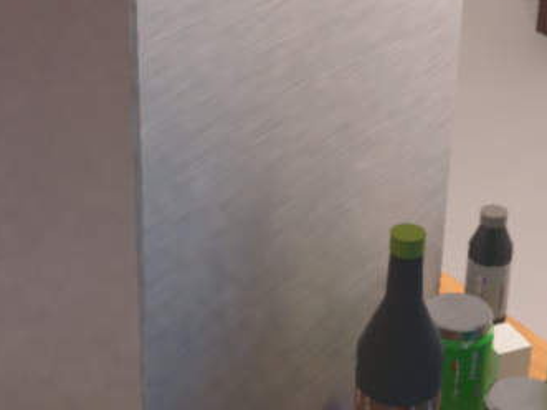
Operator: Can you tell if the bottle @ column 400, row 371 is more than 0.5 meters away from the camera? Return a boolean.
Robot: True
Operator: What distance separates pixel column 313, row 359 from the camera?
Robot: It's about 1.35 meters away.
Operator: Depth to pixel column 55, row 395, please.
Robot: Close to 1.18 meters.
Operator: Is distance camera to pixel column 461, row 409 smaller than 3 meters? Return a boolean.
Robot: True
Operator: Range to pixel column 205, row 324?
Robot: 1.16 meters from the camera.
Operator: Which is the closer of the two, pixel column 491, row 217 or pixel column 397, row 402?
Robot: Pixel column 397, row 402 is the nearer one.
